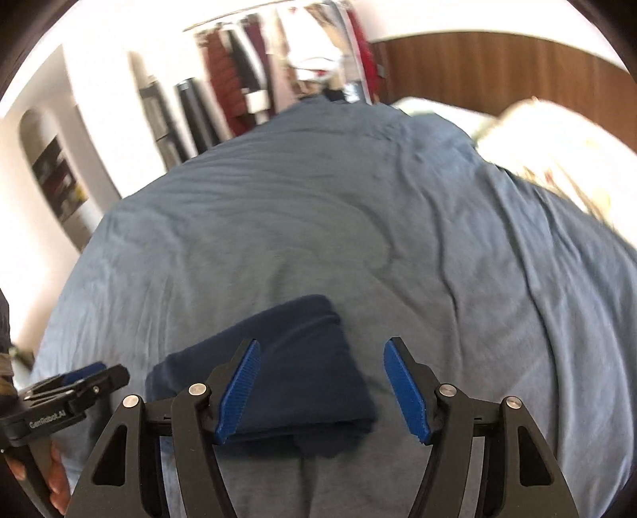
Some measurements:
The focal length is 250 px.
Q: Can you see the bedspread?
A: yes
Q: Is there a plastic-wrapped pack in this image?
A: no
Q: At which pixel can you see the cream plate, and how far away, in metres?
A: I can't tell, because I don't see any cream plate.
